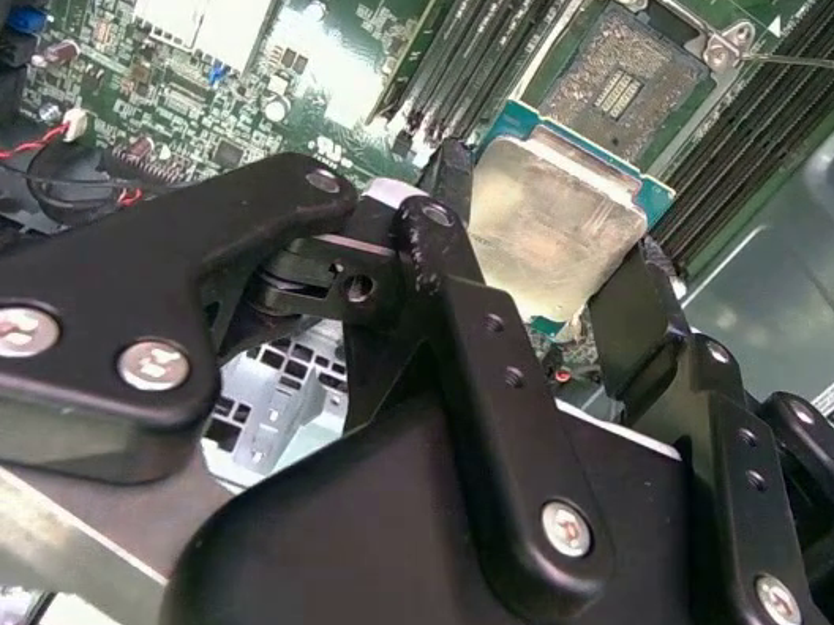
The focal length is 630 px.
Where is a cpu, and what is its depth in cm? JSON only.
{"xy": [561, 209], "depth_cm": 14.2}
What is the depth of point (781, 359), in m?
0.243
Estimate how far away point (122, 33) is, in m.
0.249
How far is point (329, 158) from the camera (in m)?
0.280
